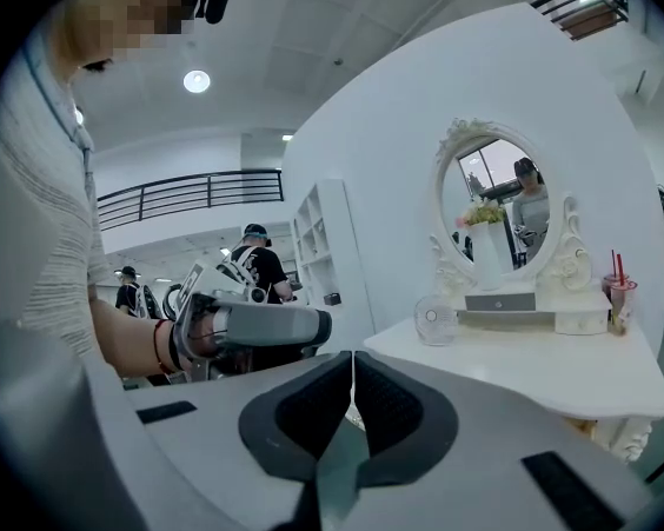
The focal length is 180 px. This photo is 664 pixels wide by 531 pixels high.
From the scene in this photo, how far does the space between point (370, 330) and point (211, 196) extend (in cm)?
388.2

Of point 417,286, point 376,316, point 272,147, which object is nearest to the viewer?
point 417,286

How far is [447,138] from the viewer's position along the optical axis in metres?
0.576

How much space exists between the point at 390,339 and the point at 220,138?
5.221 m

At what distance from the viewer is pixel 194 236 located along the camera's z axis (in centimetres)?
317.9

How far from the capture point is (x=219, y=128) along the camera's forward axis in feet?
10.321

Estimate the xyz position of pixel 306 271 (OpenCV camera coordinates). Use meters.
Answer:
(-0.299, 0.070, 2.093)

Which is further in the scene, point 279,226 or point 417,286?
point 279,226

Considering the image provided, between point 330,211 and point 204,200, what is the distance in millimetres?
3220

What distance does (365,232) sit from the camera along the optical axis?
1.347 m

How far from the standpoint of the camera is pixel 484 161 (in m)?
0.515

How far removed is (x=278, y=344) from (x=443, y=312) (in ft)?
1.906

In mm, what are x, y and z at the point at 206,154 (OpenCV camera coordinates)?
(-2903, -2480, 3275)

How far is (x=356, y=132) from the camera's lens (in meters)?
1.233

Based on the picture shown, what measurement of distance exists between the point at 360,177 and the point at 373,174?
0.162 meters

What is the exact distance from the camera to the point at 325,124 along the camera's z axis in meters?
1.666

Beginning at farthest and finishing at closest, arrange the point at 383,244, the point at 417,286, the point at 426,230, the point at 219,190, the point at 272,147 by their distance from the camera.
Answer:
1. the point at 272,147
2. the point at 219,190
3. the point at 383,244
4. the point at 417,286
5. the point at 426,230

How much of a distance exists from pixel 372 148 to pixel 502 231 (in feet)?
3.249

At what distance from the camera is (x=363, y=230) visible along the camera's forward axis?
4.491 ft

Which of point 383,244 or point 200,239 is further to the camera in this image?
point 200,239

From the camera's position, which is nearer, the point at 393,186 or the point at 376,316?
the point at 393,186

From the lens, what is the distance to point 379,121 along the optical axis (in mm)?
981

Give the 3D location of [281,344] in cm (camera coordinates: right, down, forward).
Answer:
(-3.8, 5.9, 12.6)
